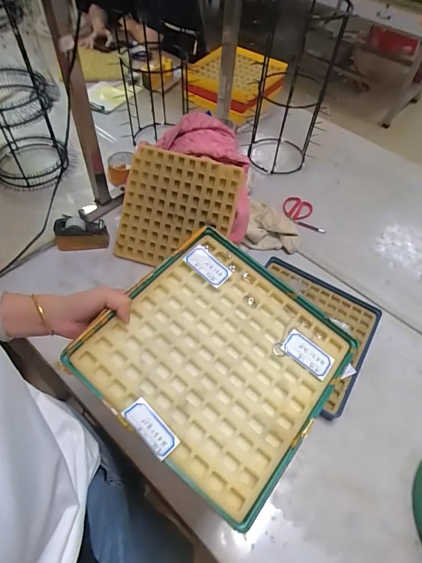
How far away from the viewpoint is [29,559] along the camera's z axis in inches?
10.18

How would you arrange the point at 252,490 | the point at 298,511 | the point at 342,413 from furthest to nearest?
the point at 342,413, the point at 298,511, the point at 252,490

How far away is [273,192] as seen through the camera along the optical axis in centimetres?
103.4

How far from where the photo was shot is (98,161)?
857 millimetres

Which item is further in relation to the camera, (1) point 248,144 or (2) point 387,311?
(1) point 248,144

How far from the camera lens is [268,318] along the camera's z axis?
477mm

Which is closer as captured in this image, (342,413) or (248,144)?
(342,413)

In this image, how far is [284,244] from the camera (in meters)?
0.880

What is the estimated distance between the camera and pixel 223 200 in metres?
0.770

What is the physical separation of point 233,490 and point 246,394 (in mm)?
103

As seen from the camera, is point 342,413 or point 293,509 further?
point 342,413

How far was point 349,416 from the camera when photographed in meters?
0.645

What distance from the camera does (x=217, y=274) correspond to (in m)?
0.494

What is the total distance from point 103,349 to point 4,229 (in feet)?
2.102

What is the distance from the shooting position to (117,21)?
1634 millimetres

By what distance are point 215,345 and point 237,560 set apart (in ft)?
1.100

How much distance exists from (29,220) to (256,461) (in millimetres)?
812

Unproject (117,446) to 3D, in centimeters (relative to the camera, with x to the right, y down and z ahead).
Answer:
(-15.7, 27.6, 58.5)

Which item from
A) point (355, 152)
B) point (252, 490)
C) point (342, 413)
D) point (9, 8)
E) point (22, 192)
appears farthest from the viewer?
point (355, 152)

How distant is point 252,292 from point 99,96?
121.8cm

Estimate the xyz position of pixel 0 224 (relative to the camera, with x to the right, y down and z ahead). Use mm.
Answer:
(-537, -144, 891)

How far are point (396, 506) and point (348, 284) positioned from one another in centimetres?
44.4

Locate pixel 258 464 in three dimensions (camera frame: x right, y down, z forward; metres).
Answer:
(0.053, 0.204, 0.390)
